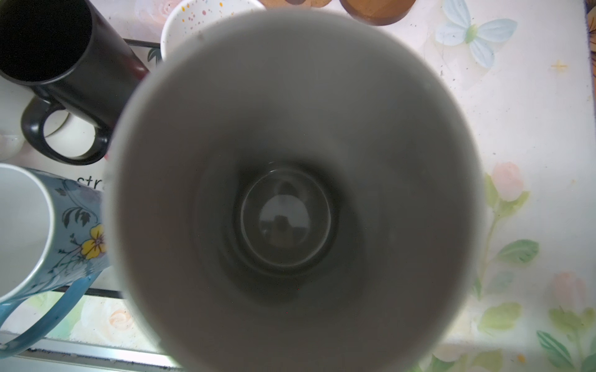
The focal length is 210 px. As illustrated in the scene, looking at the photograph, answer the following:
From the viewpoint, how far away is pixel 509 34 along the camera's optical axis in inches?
11.29

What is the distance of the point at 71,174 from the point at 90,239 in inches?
5.74

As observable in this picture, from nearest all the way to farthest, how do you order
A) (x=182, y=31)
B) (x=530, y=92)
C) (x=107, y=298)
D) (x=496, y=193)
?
(x=182, y=31)
(x=107, y=298)
(x=496, y=193)
(x=530, y=92)

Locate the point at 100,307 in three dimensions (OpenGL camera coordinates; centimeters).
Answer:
(-20.4, -11.0, -22.1)

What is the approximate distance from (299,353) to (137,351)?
0.247 meters

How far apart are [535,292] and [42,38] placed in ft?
1.798

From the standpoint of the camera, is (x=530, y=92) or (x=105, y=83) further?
(x=530, y=92)

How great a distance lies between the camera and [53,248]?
0.416ft

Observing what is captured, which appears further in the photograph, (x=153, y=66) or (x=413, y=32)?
(x=413, y=32)

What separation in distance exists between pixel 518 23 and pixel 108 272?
59.6cm

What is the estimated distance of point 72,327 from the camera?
21.8cm

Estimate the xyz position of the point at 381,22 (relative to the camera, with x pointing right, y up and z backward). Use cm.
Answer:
(12.0, 21.9, -27.9)

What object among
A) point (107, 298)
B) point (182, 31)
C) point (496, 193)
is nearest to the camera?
point (182, 31)

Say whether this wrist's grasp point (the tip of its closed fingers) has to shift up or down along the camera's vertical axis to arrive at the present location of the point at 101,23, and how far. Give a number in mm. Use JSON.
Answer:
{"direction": "up", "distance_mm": 175}

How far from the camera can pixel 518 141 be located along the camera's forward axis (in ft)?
0.871

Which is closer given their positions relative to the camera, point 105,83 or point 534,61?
point 105,83

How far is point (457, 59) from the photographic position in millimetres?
278

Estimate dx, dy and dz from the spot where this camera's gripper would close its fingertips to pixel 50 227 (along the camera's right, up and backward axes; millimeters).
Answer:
(-146, 34, -33)

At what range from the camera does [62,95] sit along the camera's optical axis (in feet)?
0.520

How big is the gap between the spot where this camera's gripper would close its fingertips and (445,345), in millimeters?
244

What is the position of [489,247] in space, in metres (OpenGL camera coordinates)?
(0.233, -0.055, -0.245)

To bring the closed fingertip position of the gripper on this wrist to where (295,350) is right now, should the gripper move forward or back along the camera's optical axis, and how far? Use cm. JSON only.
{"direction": "back", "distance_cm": 2.8}

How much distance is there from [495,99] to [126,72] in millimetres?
421

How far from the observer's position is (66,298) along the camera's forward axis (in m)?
0.181

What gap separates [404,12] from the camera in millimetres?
278

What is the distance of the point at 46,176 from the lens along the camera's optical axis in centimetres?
14.0

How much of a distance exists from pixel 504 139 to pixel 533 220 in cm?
9.8
